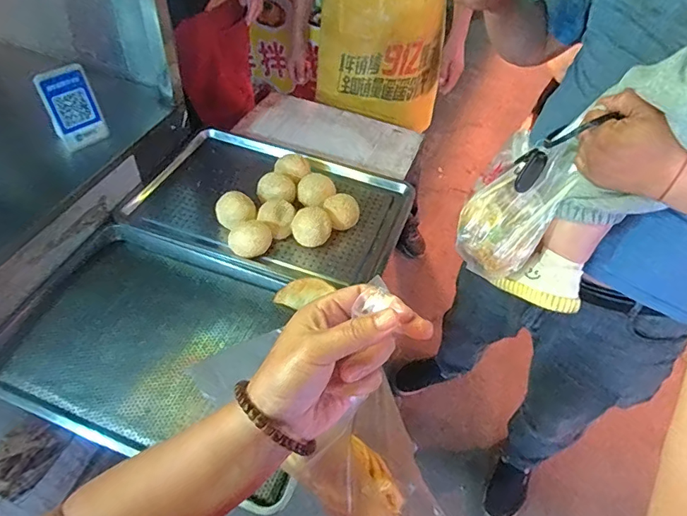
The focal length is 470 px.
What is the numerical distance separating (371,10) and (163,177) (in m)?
0.824

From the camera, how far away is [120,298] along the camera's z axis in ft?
3.007

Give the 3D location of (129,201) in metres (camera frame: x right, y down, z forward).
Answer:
(-0.498, -0.132, 1.082)

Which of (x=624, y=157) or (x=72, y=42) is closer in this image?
(x=624, y=157)

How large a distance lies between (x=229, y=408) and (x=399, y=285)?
1883 millimetres

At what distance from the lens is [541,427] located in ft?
3.574

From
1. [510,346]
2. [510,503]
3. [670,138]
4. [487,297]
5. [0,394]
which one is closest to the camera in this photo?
[670,138]

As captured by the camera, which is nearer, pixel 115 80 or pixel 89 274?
pixel 89 274

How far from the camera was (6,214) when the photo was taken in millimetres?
1103

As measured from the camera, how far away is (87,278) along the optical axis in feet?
3.133

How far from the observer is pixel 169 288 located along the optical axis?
944 mm

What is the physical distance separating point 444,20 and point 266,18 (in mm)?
1218

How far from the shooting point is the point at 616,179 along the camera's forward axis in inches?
22.93

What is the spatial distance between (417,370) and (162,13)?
1409mm

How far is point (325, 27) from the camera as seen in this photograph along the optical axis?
1.532 metres

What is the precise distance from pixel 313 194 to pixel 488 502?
1158mm

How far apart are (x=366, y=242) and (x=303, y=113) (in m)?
0.690

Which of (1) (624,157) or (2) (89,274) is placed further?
(2) (89,274)

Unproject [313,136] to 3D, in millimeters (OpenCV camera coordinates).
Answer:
(-95, -378, 1451)

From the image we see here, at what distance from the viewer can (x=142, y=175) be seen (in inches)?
43.67

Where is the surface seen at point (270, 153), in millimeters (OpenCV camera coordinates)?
(-197, -282, 1250)

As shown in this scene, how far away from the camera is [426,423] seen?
1.716 metres

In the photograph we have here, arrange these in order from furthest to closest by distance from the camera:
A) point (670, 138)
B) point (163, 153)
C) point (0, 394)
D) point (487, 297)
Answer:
point (163, 153) → point (487, 297) → point (0, 394) → point (670, 138)
